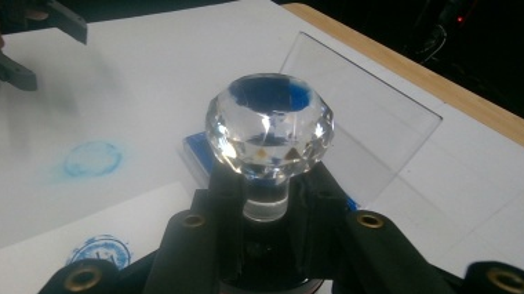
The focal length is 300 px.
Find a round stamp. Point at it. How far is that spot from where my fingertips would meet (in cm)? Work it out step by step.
Where the fingertips would meet: pixel (263, 183), depth ≈ 11.2 cm
Round stamp: pixel (105, 247), depth ≈ 20.9 cm
Forward = object depth - fingertip depth = 20.9 - 11.2 = 9.7 cm
Right of the fingertips ≈ -10.2 cm
Down from the fingertips ≈ 5.1 cm
Straight-line distance = √(forward² + right² + down²) = √(9.7² + (-10.2)² + 5.1²) = 15.0 cm
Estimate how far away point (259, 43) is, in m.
0.444
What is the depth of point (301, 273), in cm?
8.8
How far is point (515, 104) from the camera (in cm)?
134.9
